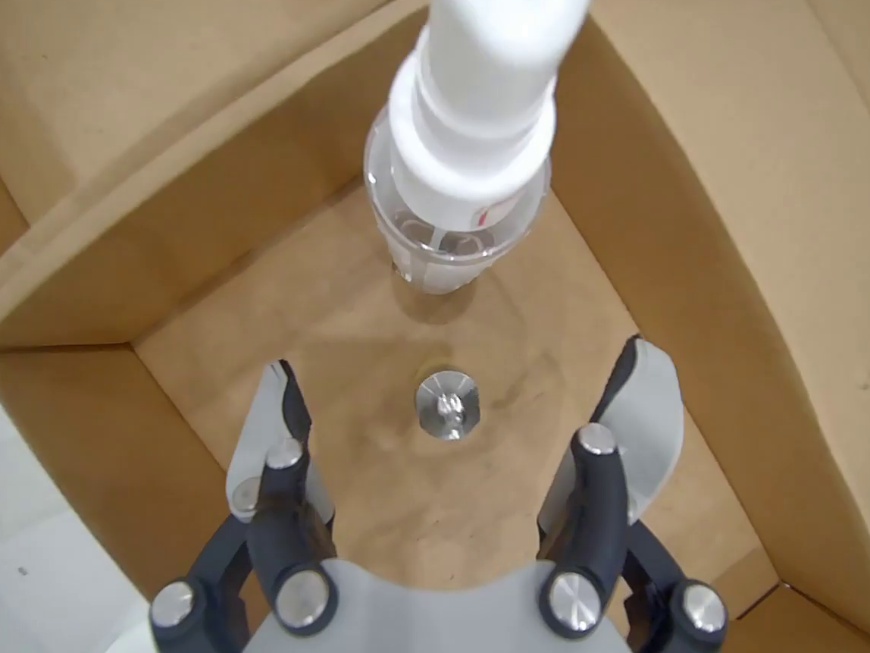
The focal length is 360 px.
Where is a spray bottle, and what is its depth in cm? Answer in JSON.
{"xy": [455, 160], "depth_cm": 5.2}
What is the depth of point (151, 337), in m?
0.163
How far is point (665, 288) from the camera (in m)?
0.149
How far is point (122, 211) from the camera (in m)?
0.099
